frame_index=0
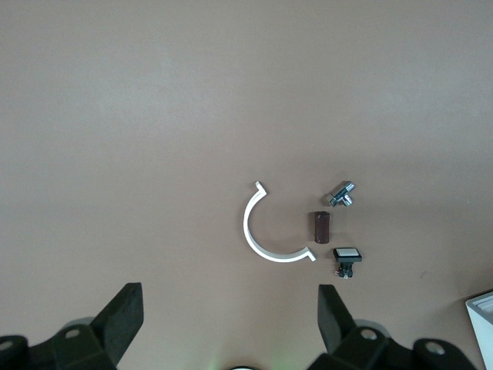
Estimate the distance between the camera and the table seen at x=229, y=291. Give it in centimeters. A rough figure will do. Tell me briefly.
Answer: Roughly 65 centimeters from the viewpoint.
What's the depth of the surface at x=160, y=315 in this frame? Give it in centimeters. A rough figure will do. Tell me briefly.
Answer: Approximately 67 centimeters.
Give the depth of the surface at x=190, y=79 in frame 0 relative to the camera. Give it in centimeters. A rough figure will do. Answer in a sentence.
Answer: The depth is 57 centimeters.
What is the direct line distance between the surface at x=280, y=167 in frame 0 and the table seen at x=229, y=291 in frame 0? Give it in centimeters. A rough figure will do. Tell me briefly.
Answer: Estimated: 29 centimeters.
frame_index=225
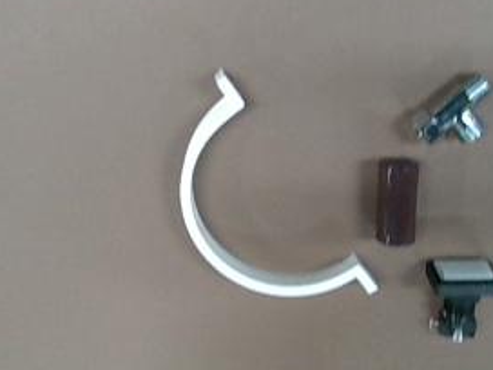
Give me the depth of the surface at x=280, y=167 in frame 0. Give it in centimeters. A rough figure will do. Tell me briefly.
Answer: About 60 centimeters.
